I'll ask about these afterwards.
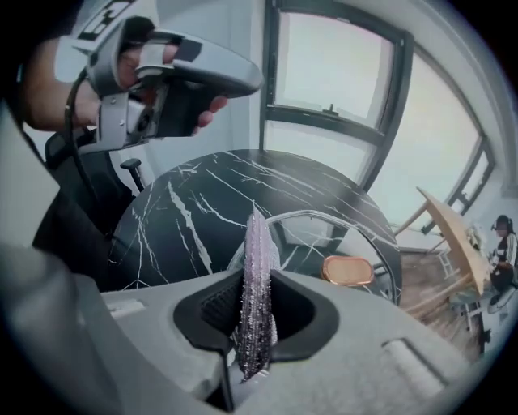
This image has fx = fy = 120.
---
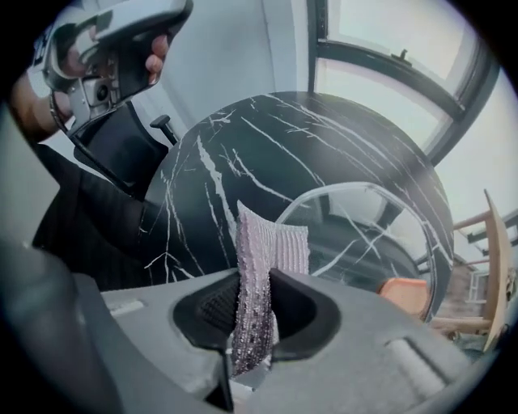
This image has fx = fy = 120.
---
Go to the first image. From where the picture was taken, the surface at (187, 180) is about 365 millimetres away.
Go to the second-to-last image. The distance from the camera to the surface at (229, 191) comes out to 326 millimetres.
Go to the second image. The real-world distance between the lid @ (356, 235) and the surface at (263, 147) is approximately 225 millimetres.
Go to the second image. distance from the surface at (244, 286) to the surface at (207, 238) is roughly 120 millimetres
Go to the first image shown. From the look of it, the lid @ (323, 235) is 230 millimetres from the camera.
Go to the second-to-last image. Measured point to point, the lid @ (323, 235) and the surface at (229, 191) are 256 millimetres apart.
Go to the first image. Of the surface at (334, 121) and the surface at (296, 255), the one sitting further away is the surface at (334, 121).
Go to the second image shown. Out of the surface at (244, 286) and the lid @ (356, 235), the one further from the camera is the lid @ (356, 235).
